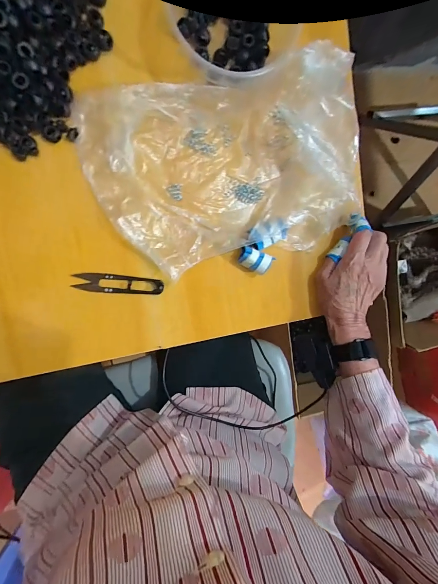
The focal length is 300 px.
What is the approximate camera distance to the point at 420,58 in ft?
2.801

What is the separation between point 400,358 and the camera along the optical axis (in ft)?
3.449

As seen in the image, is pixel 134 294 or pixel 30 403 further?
pixel 30 403

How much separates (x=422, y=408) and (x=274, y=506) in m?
1.008

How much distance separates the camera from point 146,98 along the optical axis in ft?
1.020

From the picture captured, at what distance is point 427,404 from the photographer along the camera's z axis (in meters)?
0.968

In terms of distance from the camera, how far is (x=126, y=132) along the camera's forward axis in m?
0.323

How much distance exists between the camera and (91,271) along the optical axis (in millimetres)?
345

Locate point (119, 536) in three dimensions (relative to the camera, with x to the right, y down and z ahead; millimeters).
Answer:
(-68, 168, 204)

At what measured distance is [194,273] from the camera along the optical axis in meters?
0.370

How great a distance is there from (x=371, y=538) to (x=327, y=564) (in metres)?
0.071

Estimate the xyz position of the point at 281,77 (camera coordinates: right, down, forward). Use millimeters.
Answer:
(68, -235, 326)

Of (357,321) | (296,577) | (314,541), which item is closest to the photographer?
(296,577)

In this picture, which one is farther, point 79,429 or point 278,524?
point 79,429

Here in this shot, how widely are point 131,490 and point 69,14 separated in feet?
1.569

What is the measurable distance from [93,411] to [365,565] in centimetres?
34.5

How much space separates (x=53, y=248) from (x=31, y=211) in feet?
0.151

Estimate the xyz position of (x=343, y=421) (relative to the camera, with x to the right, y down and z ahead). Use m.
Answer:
(0.155, 0.162, 0.370)

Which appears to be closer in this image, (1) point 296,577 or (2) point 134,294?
(1) point 296,577

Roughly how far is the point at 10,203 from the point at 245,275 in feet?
0.924

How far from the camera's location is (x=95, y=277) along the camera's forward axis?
1.143 ft

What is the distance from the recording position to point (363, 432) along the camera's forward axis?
34.5cm

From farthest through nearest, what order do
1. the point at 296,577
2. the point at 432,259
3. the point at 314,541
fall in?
the point at 432,259, the point at 314,541, the point at 296,577
